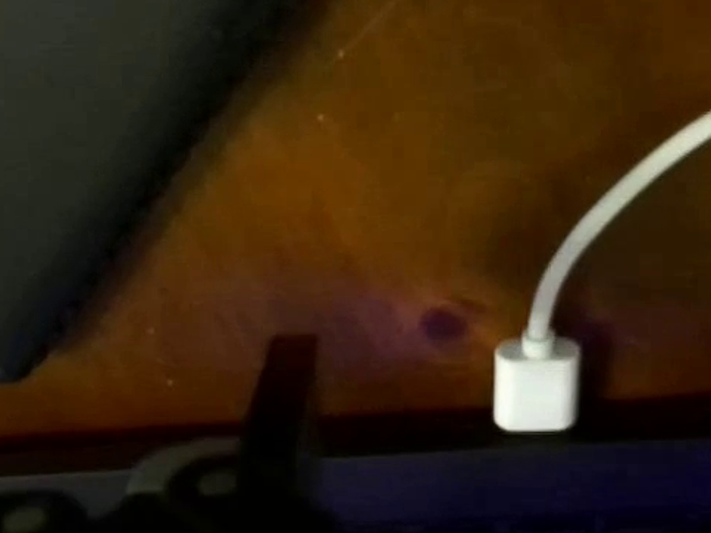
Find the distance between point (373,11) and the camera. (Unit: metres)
Roughly 0.163m.

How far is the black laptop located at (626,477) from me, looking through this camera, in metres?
Roughly 0.196m.

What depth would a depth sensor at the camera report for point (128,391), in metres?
Roughly 0.207m.

